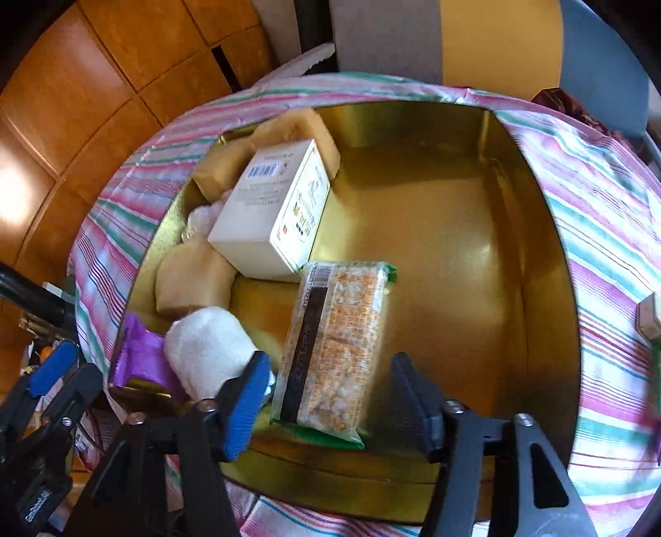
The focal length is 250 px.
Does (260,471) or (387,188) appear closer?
(260,471)

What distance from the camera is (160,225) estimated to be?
0.578 feet

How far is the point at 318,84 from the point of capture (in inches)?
12.59

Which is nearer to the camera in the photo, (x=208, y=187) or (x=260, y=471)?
(x=260, y=471)

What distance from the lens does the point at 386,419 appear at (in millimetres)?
128

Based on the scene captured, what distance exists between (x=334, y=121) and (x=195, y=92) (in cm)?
95.5

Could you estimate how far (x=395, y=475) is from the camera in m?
0.11

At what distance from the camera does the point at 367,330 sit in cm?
12.9

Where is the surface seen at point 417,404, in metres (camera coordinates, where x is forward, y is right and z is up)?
(0.077, 0.030, -0.039)

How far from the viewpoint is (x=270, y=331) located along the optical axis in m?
0.17

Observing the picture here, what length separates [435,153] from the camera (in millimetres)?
200

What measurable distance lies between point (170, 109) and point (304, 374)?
105.6 cm

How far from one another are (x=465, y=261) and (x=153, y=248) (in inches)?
9.37

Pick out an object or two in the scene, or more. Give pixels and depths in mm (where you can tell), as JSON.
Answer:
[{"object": "cracker pack", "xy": [335, 343], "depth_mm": 128}, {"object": "gold tin", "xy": [550, 264]}]

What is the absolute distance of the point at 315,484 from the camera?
118mm

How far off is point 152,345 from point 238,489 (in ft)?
0.38

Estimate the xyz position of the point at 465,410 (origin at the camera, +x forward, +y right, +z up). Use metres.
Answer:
(0.069, 0.045, -0.040)

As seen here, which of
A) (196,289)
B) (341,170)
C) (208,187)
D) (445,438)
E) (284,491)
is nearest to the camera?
(445,438)
